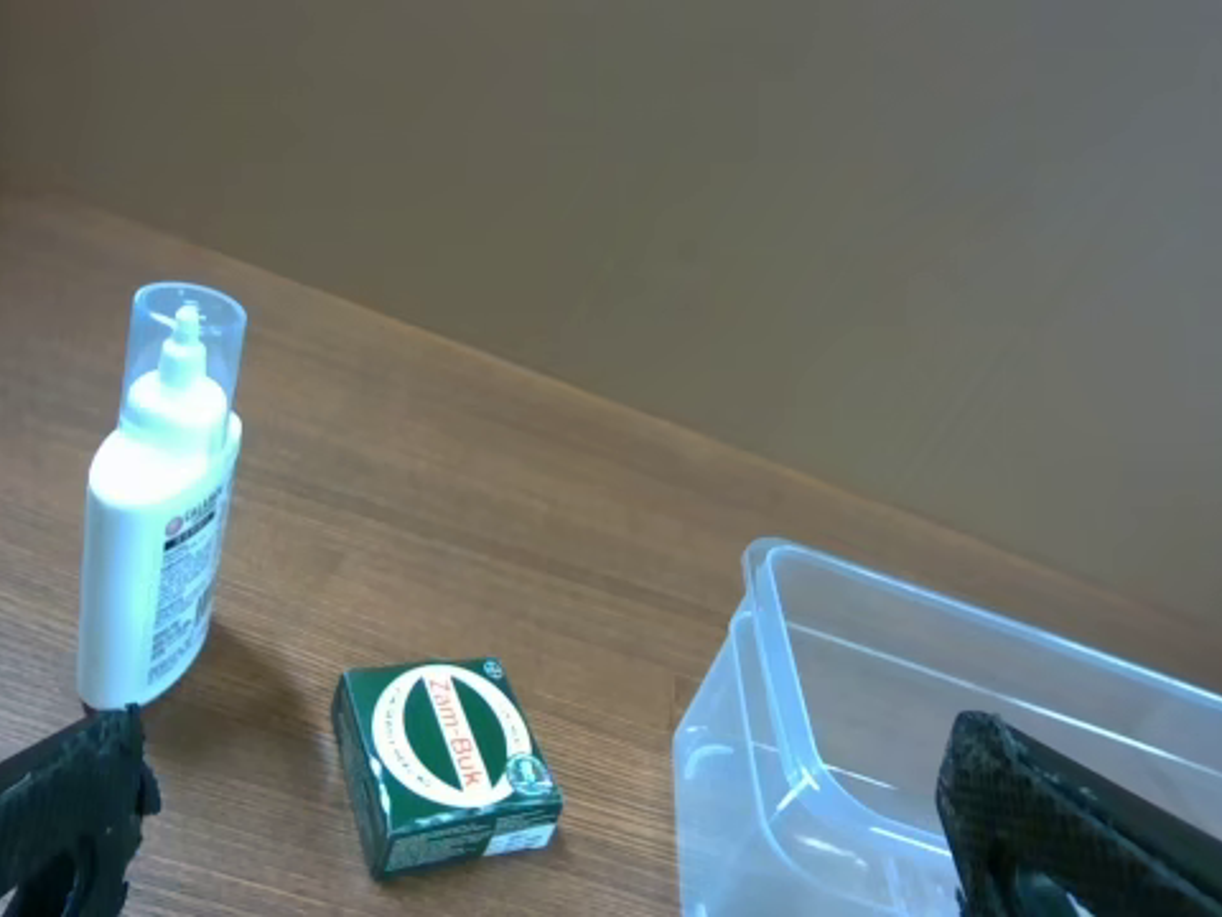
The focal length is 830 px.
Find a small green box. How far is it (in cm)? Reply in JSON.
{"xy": [446, 760], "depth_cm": 26.7}
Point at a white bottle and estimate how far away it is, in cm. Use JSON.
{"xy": [159, 523], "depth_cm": 23.2}
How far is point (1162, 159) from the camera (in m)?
0.514
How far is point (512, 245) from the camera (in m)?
0.586
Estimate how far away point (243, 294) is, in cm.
56.8
